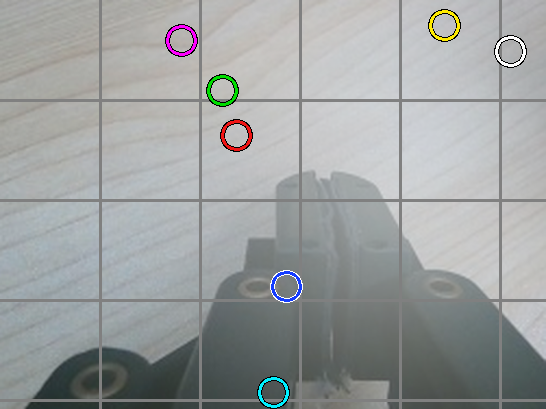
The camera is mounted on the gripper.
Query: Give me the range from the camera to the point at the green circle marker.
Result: About 0.131 m.
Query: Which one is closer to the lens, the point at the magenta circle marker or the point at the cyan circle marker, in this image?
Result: The point at the cyan circle marker is nearer.
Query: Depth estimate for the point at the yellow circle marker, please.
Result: Maybe 0.140 m.
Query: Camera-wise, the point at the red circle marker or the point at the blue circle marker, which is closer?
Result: The point at the blue circle marker, it seems.
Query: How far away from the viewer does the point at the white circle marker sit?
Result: Maybe 0.136 m.
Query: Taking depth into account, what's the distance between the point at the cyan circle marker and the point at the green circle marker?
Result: roughly 0.096 m
